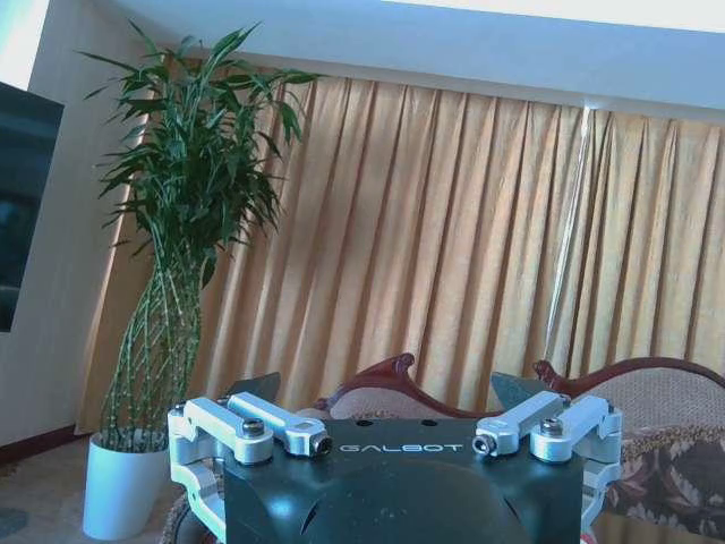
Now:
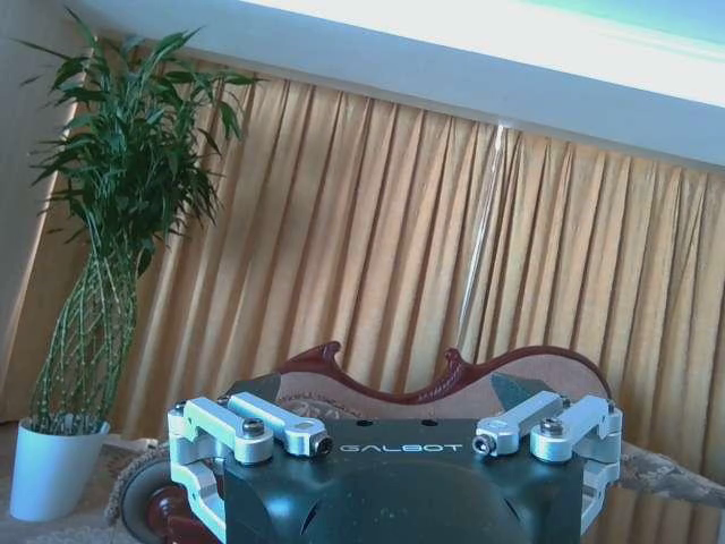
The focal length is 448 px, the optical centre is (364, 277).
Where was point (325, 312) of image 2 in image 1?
[396, 321]
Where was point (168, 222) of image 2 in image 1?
[229, 230]
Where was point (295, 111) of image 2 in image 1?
[357, 110]
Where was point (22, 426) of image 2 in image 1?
[92, 442]
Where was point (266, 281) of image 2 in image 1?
[333, 290]
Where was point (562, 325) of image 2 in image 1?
[673, 333]
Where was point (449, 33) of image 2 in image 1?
[528, 0]
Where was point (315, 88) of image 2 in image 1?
[378, 85]
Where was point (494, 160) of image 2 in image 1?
[581, 146]
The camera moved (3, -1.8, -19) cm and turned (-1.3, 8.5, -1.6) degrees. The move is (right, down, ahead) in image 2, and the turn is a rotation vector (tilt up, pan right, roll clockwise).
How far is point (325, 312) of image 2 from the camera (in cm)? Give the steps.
Same point in image 1: (396, 321)
Lens distortion: small
Without the rotation = (396, 321) rotated by (1.3, -8.5, 1.6) degrees = (328, 311)
Disparity in x = 328 - 325 = 3 px, too small to triangulate
Depth ~ 264.0 cm
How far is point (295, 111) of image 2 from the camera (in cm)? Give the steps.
Same point in image 1: (357, 110)
Lens distortion: small
Without the rotation = (357, 110) rotated by (1.3, -8.5, 1.6) degrees = (294, 95)
Disparity in y = 95 - 111 = -16 px
Pixels from centre = 95 - 277 = -182 px
Depth = (focal length * move down - pixels from centre * move ahead) / disparity = (448 * (-1.8) - (-182) * (-19)) / (-16) = (-806.4 - 3458) / (-16) = -4264.4 / (-16) = 266.5 cm
